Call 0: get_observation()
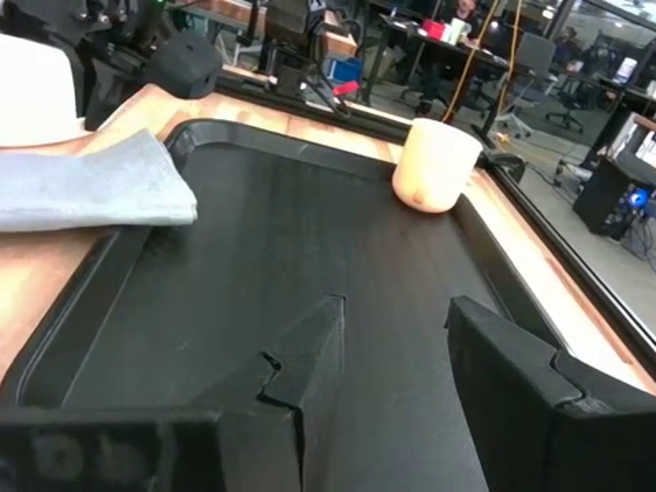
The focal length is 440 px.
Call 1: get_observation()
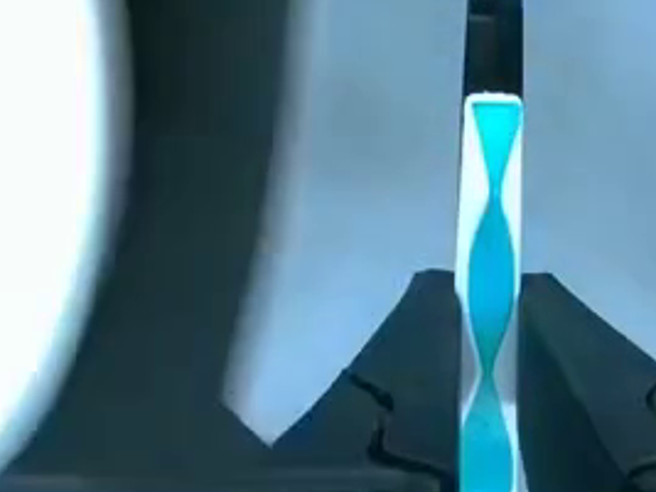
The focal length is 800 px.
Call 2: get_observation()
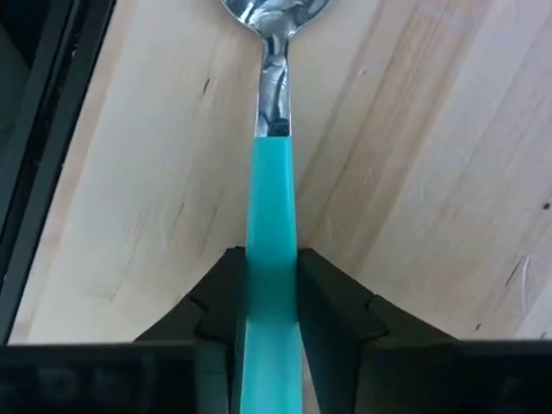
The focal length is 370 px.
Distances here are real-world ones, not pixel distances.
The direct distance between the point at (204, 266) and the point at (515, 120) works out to 4 in.
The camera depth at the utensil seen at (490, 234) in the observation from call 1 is 4 in.
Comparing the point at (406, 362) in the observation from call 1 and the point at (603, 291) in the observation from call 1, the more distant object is the point at (603, 291) in the observation from call 1.
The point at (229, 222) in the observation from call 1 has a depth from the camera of 7 in.
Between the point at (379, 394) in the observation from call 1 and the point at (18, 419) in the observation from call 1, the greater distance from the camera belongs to the point at (18, 419) in the observation from call 1.
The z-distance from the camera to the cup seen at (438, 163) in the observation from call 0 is 20 in.
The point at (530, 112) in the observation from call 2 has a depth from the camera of 4 in.
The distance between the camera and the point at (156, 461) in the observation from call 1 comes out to 8 in.
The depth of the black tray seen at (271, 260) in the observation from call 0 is 15 in.
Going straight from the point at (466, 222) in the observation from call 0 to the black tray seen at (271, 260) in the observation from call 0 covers 10 in.
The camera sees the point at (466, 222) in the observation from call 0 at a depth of 20 in.
